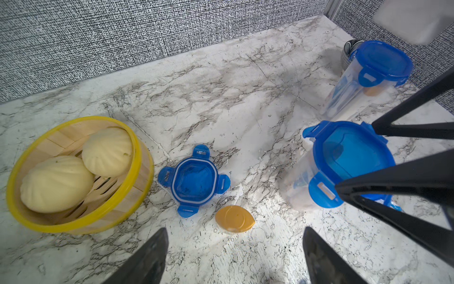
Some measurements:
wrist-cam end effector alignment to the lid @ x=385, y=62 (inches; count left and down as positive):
[-9, -3]
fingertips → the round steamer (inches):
7
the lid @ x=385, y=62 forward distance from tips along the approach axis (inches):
8
